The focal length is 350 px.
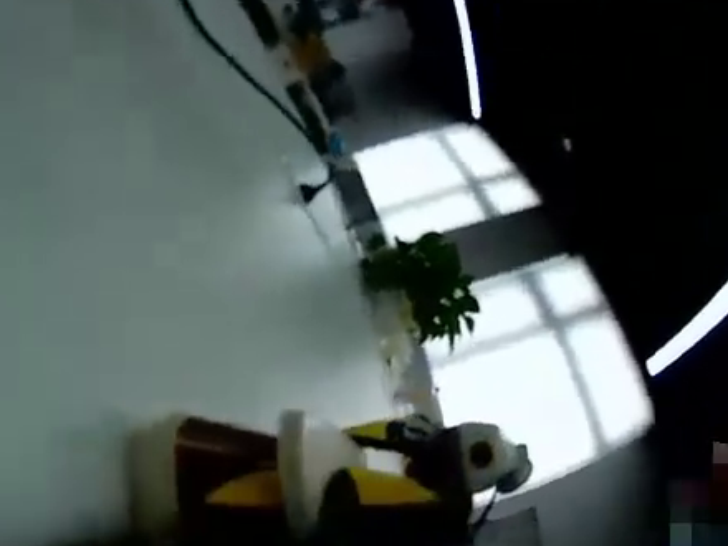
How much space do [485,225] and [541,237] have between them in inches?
22.06

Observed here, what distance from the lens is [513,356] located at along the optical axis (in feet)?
8.053

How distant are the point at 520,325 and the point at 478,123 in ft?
9.147

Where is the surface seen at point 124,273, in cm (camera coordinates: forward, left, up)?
(12.0, 9.9, 0.3)

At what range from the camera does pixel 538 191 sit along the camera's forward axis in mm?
3235

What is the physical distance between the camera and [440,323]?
1014 mm

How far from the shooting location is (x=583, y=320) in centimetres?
245.4

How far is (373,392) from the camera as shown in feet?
2.319

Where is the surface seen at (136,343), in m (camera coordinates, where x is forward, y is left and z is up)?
(0.115, 0.091, -0.026)

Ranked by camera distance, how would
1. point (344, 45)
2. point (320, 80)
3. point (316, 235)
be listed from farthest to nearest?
1. point (344, 45)
2. point (320, 80)
3. point (316, 235)

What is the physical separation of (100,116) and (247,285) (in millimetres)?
164

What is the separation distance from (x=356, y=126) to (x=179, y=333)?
15.732 ft

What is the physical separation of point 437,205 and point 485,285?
1.018 metres

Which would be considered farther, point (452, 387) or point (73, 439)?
point (452, 387)

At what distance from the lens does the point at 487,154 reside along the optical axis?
12.150 ft

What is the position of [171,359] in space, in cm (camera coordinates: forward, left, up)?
(13.4, 8.6, -3.7)

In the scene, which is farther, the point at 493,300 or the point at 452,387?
the point at 493,300

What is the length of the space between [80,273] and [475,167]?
396.9cm

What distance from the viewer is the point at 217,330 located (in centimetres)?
18.6

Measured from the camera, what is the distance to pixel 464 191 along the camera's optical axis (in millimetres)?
3469

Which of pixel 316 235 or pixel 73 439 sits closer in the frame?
pixel 73 439

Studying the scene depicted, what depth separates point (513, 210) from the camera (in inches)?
124.39

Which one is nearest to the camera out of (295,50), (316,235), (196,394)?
(196,394)
